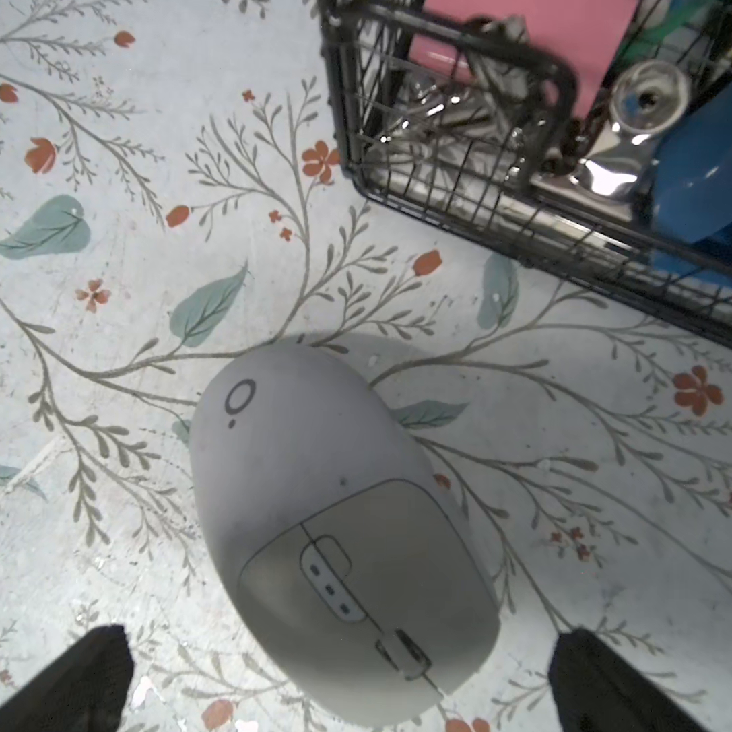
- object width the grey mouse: 6 cm
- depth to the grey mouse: 11 cm
